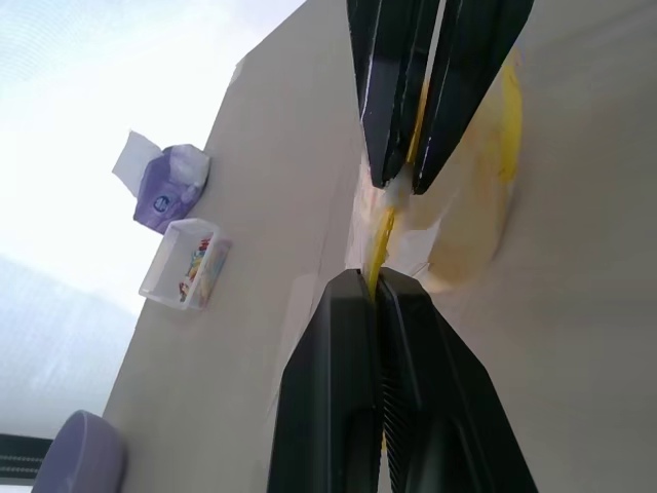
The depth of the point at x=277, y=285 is 34 centimeters.
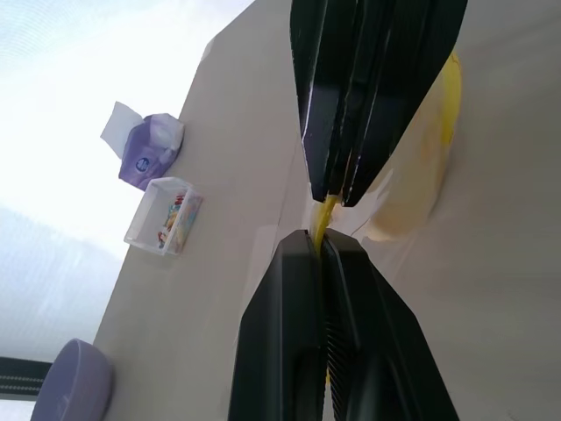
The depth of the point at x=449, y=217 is 19 centimeters.
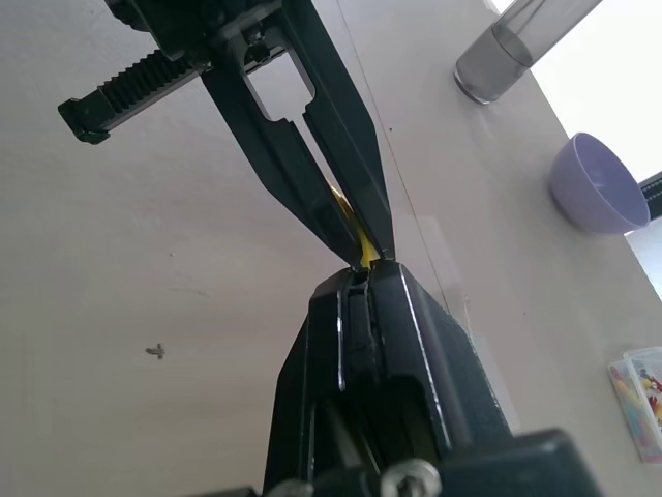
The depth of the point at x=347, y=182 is 11 centimeters.
